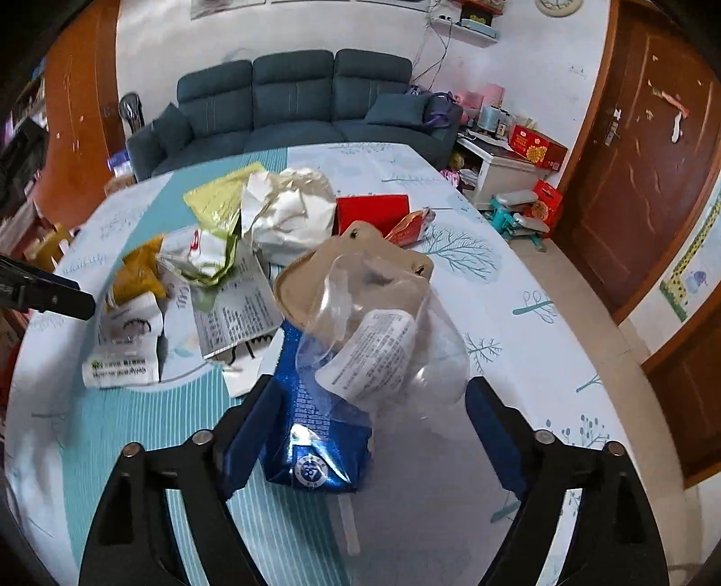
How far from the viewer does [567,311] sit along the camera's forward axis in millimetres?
1384

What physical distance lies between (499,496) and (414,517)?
0.203 ft

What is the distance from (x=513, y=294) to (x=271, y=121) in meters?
2.431

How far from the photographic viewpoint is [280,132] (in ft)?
5.005

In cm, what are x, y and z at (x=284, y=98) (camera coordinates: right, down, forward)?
(-75.0, -177.5, 174.3)

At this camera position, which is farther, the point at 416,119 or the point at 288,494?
the point at 416,119

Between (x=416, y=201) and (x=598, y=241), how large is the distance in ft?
7.508

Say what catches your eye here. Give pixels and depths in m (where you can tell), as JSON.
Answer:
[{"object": "red box", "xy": [372, 212]}, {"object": "blue foil packet", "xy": [311, 433]}, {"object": "dark blue sofa", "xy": [293, 104], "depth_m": 1.810}, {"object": "clear plastic wrapper", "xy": [383, 343]}, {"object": "table", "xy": [518, 280], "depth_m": 0.278}]

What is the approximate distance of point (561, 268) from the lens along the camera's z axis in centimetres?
164.2

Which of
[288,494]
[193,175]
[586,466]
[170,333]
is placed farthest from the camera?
[193,175]

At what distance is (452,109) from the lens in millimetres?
1767

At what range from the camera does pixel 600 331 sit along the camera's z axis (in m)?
1.316

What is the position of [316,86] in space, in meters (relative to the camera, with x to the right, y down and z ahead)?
(-0.494, -1.928, 1.789)

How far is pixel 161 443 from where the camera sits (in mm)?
137

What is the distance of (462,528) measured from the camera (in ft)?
0.426

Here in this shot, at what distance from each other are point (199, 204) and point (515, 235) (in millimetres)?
1994

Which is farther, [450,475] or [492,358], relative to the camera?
[492,358]

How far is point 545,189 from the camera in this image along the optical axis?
1.803m
